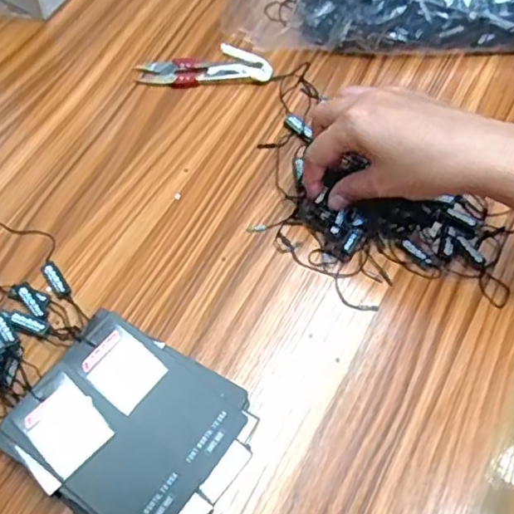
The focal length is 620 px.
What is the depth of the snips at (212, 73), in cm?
49.5
